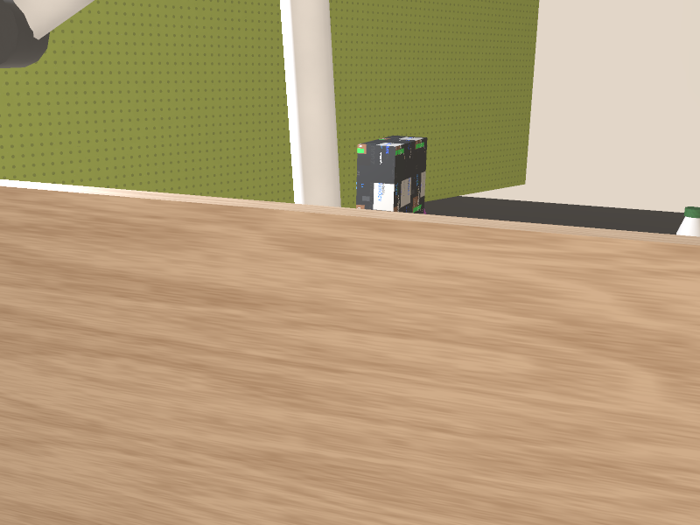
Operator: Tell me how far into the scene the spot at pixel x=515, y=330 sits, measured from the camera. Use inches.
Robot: Approx. 15.3 inches.
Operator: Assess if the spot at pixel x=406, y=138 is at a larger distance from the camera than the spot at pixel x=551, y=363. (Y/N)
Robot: Y.
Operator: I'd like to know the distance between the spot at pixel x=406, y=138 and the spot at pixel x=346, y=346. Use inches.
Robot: Approx. 37.9 inches.
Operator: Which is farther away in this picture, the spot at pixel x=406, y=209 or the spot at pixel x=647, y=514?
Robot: The spot at pixel x=406, y=209.
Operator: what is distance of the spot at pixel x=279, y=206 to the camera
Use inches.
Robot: Approx. 16.6 inches.
